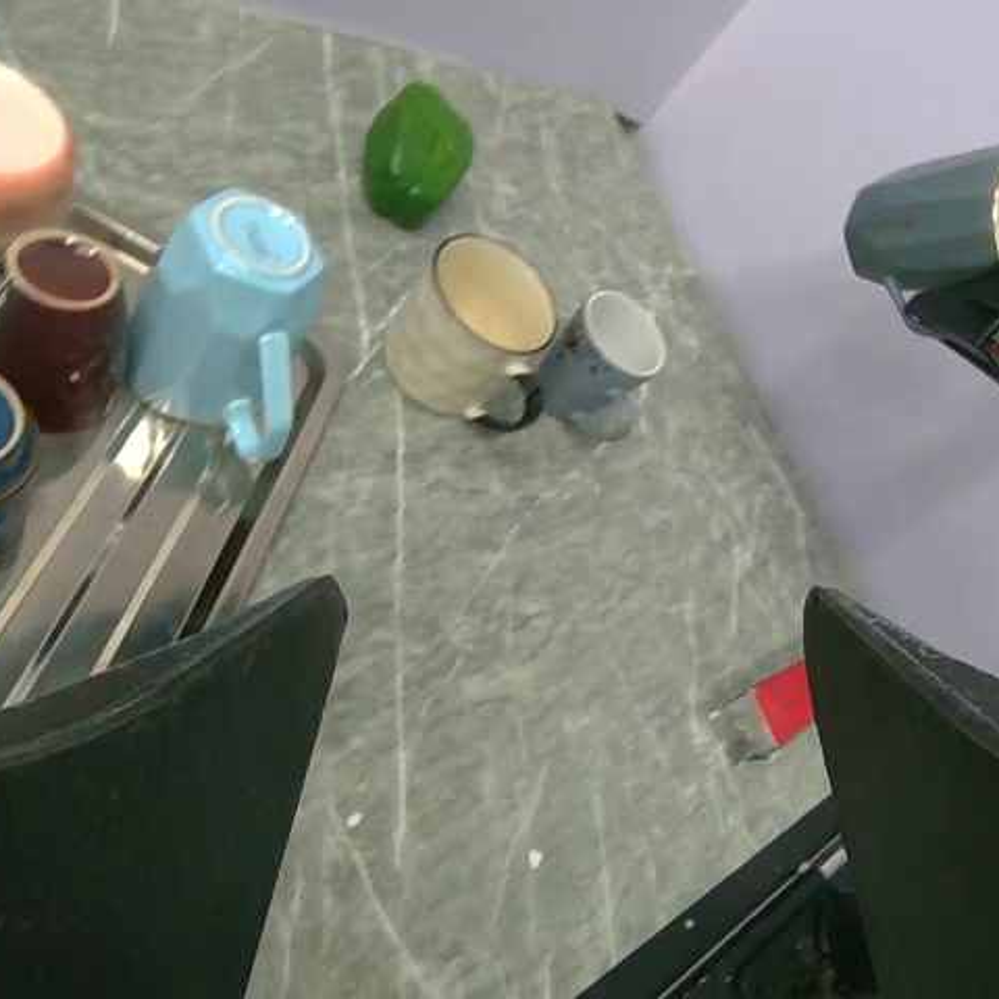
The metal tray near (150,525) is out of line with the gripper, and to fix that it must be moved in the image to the right.
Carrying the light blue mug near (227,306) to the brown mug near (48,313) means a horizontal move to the left in the frame.
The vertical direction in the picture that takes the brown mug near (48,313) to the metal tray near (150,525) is down.
